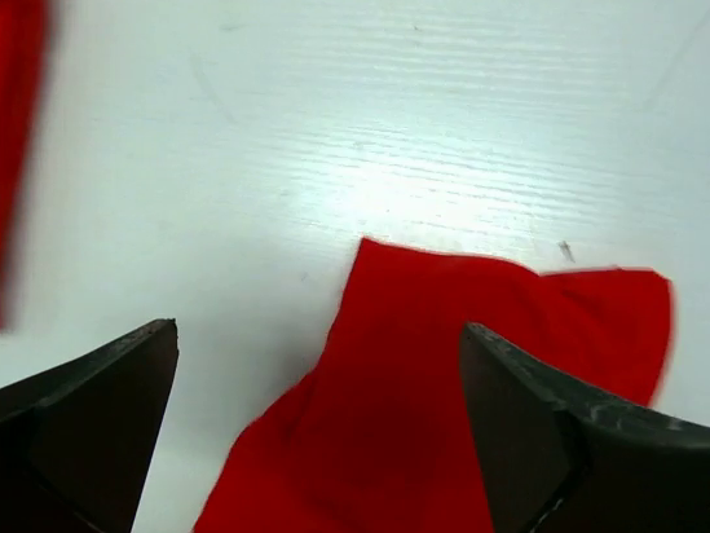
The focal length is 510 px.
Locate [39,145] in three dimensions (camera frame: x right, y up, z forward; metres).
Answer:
(-0.173, 0.066, 0.270)

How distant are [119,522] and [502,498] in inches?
3.37

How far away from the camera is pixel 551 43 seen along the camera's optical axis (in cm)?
25.3

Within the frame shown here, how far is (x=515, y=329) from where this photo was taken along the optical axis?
238mm

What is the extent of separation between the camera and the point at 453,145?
25.6cm

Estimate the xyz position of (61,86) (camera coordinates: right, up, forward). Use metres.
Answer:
(-0.160, 0.099, 0.270)

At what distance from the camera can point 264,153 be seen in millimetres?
263

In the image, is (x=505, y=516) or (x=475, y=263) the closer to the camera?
(x=505, y=516)

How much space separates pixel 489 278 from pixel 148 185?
18.3cm

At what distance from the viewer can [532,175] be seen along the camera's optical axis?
254mm

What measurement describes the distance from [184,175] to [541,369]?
0.217 m

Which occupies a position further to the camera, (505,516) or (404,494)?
(404,494)

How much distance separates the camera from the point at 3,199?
253mm

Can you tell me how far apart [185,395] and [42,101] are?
17.8cm

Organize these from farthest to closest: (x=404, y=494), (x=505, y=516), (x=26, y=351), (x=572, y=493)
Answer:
(x=26, y=351) → (x=404, y=494) → (x=505, y=516) → (x=572, y=493)

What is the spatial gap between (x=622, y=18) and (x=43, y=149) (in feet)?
1.002

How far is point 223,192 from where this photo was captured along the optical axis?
265 mm

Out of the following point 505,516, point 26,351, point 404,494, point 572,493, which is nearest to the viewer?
point 572,493

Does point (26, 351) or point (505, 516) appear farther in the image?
point (26, 351)

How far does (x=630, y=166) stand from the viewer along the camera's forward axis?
0.250 meters

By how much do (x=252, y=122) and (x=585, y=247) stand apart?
179mm

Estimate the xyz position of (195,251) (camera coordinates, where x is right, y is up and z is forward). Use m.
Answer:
(-0.084, 0.008, 0.266)

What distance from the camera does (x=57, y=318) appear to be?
27.2 cm
